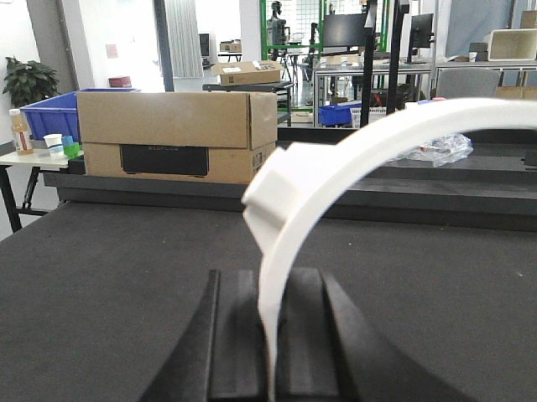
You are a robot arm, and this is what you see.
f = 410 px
(1) Please work out how wide the cardboard box near x=215, y=137 is.
[A] 0.3 m [B] 0.2 m [C] 0.1 m
Solution: [B] 0.2 m
(2) wondering how long the cardboard box near x=215, y=137 is
[A] 1.7 m [B] 0.9 m [C] 0.3 m [D] 0.5 m
Solution: [D] 0.5 m
(3) Please compute the straight-line distance between the cardboard box near x=215, y=137 and the bottle near x=21, y=134.
[A] 0.5 m [B] 2.3 m [C] 1.1 m [D] 4.9 m
Solution: [C] 1.1 m
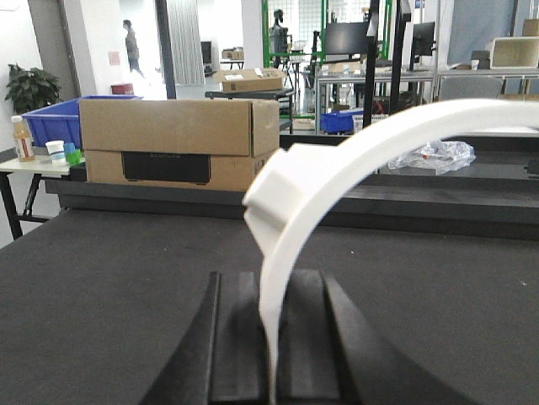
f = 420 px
(4) Please compute the straight-line distance between the cardboard box near x=189, y=143 and the bottle near x=21, y=135.
[A] 1.1 m [B] 1.6 m
Solution: [A] 1.1 m
